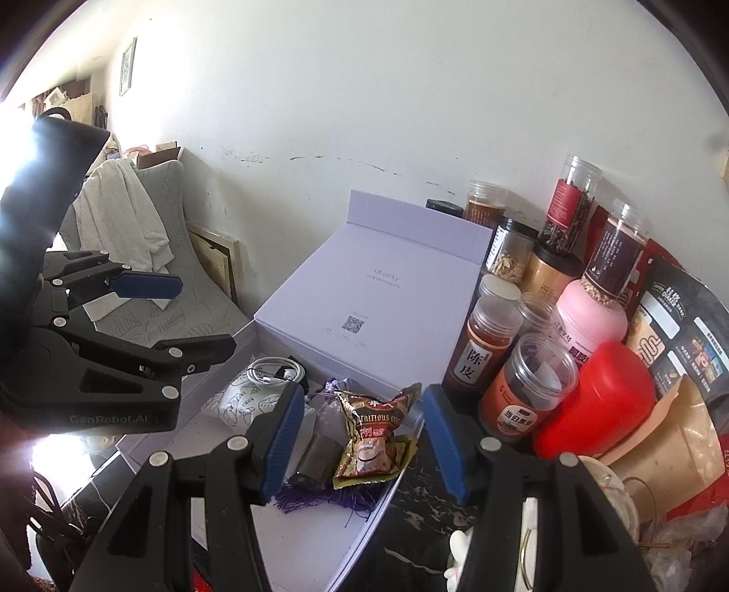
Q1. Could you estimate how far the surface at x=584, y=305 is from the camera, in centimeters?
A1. Roughly 25.1 cm.

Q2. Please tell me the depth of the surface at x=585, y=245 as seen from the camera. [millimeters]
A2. Looks like 297 mm.

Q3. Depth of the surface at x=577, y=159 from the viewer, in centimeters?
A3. Close to 24.1 cm.

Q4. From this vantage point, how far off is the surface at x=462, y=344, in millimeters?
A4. Somewhere near 318 mm.

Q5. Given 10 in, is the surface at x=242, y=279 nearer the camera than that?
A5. No

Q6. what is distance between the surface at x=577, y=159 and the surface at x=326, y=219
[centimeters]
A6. I get 49.0 cm.

